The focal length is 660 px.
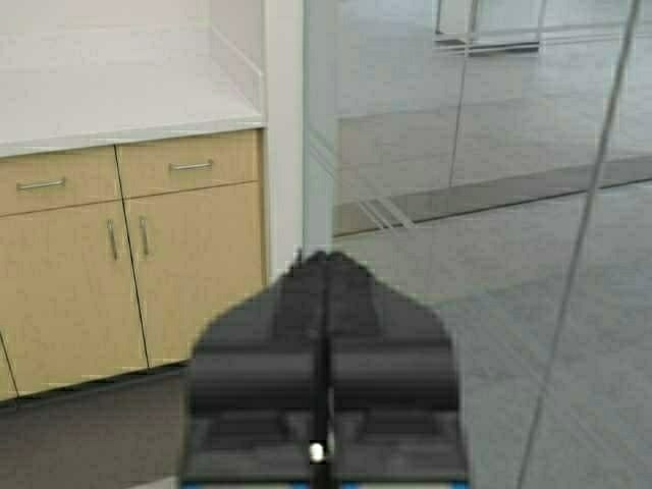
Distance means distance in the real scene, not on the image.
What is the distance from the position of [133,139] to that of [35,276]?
40.6 cm

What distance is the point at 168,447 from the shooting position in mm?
1617

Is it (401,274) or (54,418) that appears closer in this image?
(401,274)

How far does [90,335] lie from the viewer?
162.1 cm

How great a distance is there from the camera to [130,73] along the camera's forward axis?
175.8cm

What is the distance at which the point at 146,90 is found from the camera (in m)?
1.639

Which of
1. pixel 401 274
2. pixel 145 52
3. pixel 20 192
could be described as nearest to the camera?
pixel 401 274

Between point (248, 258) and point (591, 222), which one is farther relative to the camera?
point (248, 258)

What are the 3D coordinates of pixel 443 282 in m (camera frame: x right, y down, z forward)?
(0.141, 0.082, 1.001)

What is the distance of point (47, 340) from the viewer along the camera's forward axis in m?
1.589

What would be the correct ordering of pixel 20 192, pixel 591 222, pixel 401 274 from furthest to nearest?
pixel 20 192, pixel 401 274, pixel 591 222

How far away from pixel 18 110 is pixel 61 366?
0.634 meters

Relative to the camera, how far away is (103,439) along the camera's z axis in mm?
1633

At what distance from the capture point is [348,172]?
4.480 feet

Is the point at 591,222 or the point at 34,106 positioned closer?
the point at 591,222

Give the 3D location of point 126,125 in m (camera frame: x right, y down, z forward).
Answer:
(-0.489, -0.226, 1.425)

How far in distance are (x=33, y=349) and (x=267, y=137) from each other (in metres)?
0.774

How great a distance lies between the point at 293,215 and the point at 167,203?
0.305 m

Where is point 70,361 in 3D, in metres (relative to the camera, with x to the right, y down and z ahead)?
(-0.702, 0.331, 1.637)

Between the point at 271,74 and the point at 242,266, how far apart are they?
0.519m

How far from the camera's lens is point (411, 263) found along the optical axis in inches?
42.76

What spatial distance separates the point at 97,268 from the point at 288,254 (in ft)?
1.510

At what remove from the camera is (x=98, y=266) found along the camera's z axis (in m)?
1.544
